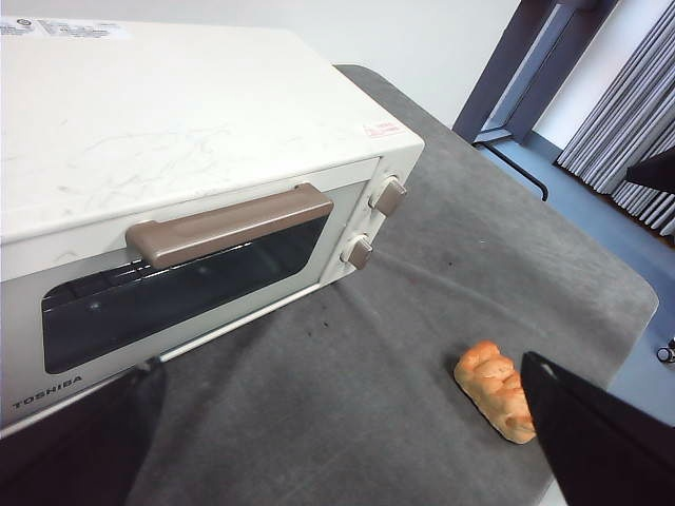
Is it the case that the golden-brown bread @ (493, 387) is closer to the camera than the surface at (253, 206)?
Answer:
No
Let me know the depth of the surface at (33, 150).
Answer:
It's roughly 24.8 centimetres from the lens.
How far from the camera would you say the surface at (425, 403) is?
Answer:
Approximately 49.0 centimetres.
How far back from the lens is the surface at (366, 58)?
Answer:
119.9 centimetres or so.
Tell me which of the surface at (446, 429) and the surface at (47, 77) sits nearer to the lens.
Answer:
The surface at (47, 77), it seems.
the surface at (165, 363) further than 28 centimetres from cam
Answer:
Yes
What's the spatial distance between the surface at (366, 58) and the golden-brown bread @ (493, 387)?
Answer:
It comes to 94.8 centimetres.
